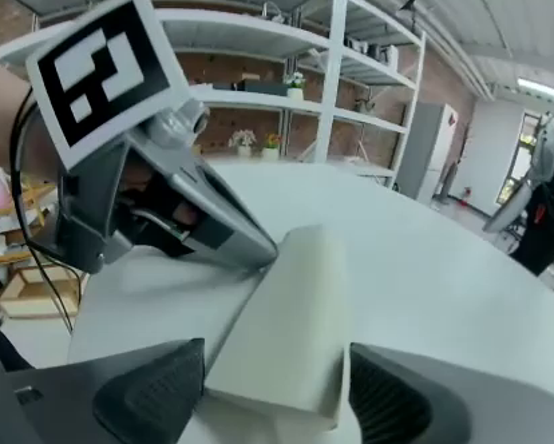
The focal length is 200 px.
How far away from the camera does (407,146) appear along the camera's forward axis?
2393 mm

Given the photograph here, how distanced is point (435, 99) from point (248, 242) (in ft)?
13.718

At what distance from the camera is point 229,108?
1567 mm

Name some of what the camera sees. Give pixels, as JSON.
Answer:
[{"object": "case", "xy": [289, 298]}]

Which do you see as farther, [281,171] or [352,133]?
[352,133]

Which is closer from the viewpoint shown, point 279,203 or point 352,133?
point 279,203

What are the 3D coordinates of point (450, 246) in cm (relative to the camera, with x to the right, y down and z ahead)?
(27.2, 3.1, 26.1)

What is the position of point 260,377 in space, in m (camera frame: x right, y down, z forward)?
(-0.009, 0.084, 0.091)

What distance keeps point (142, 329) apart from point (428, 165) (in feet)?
9.849

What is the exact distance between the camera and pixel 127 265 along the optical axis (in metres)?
0.159

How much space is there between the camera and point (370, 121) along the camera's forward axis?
1.451 meters

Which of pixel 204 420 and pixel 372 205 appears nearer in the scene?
pixel 204 420

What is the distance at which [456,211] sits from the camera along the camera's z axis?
3358mm

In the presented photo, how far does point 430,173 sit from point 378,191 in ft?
8.564

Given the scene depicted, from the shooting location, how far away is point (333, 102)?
4.074 ft

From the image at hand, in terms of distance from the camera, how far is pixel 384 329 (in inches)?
5.13

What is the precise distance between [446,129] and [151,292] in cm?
321.8

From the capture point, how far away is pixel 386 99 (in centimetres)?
223.7
